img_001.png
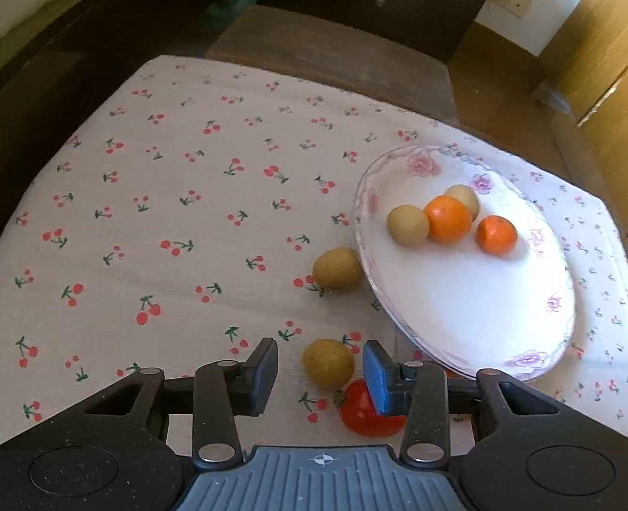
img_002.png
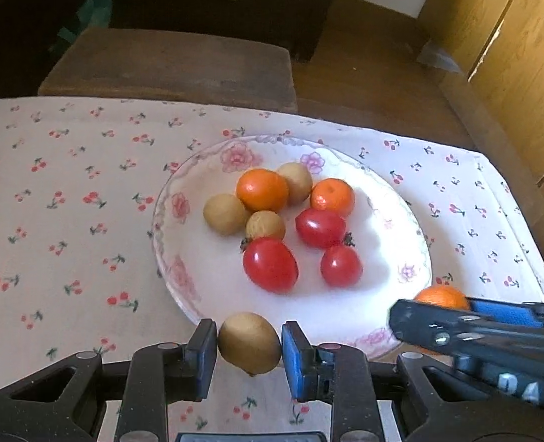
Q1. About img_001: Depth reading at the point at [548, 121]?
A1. 965 mm.

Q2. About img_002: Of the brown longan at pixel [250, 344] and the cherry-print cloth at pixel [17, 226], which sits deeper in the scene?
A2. The cherry-print cloth.

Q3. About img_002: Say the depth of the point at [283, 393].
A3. 197 mm.

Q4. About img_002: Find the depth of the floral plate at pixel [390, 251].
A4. 263 mm.

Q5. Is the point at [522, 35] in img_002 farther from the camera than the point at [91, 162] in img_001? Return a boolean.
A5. True

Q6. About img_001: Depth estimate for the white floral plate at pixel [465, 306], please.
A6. 220 mm.

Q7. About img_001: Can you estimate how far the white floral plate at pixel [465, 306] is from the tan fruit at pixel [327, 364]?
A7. 111 mm.

